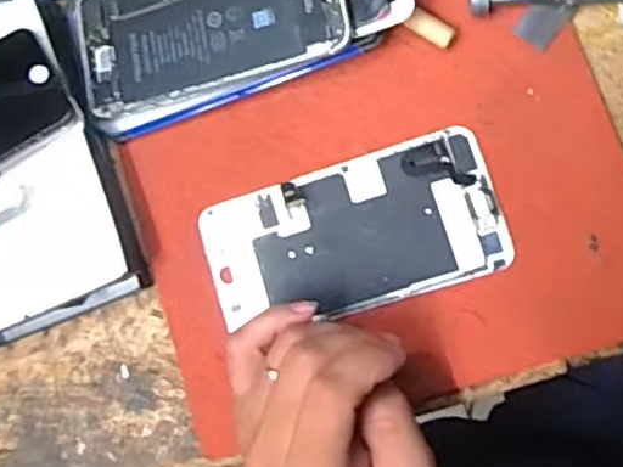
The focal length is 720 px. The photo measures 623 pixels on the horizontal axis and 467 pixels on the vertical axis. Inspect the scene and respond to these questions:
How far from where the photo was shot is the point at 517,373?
0.377m

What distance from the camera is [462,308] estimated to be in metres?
0.374

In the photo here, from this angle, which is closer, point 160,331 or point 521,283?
point 521,283

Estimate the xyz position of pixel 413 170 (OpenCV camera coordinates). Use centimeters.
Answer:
(5.3, -3.4, 37.1)

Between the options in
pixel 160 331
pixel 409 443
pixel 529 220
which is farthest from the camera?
pixel 160 331

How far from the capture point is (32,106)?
1.446 ft

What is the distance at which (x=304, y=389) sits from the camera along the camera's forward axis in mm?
311

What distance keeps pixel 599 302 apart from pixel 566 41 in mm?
130

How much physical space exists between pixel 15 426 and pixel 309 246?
0.197 meters

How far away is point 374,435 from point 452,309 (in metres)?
0.081

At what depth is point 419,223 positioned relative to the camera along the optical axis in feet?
1.222

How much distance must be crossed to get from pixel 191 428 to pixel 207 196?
0.406 ft

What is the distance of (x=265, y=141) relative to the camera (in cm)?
39.2

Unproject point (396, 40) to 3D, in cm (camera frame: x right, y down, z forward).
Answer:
(4.6, -10.4, 37.5)

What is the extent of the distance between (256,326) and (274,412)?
0.044 m

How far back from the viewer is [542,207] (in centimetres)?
36.3

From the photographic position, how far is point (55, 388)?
42.1cm

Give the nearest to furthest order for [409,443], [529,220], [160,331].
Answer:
1. [409,443]
2. [529,220]
3. [160,331]

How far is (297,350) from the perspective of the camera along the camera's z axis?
0.322 metres

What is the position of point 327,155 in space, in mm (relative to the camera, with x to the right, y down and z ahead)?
(9, -43, 385)

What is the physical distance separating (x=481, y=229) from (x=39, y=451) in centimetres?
27.0

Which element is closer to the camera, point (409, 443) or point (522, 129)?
point (409, 443)
